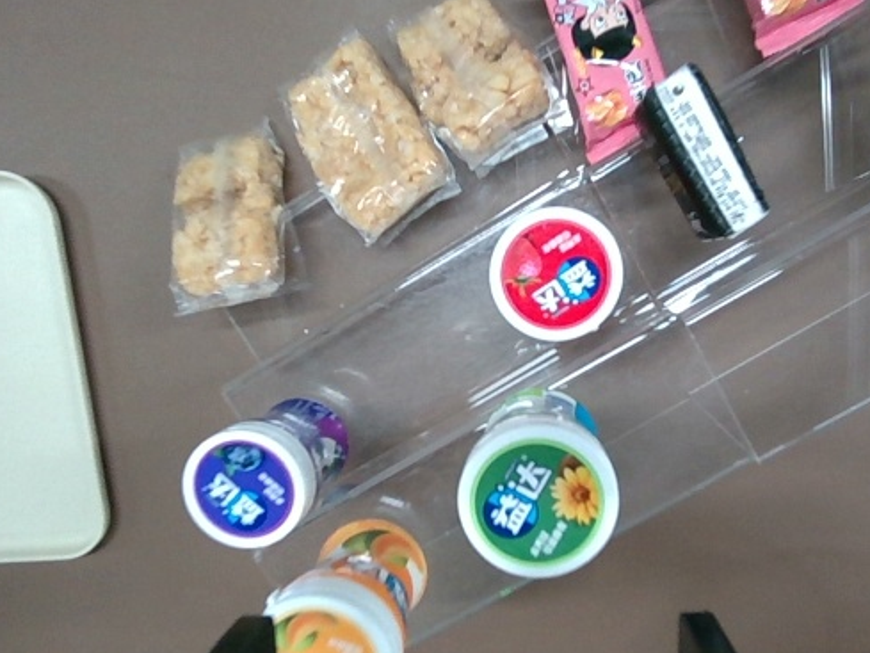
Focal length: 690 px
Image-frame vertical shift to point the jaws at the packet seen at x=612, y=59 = up
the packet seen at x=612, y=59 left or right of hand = right
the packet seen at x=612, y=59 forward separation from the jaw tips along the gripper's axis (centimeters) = 24
